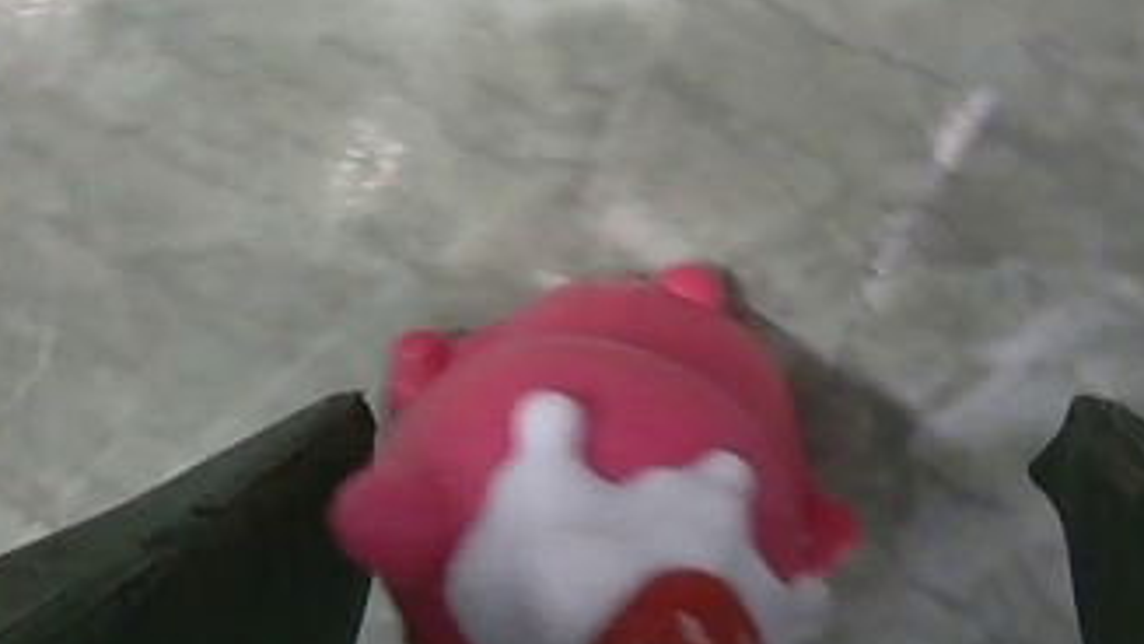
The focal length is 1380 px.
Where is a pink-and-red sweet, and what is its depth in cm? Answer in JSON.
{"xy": [596, 572], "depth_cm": 10.1}
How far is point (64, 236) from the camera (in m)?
0.154
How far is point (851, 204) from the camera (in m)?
0.147
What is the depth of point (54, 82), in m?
0.149
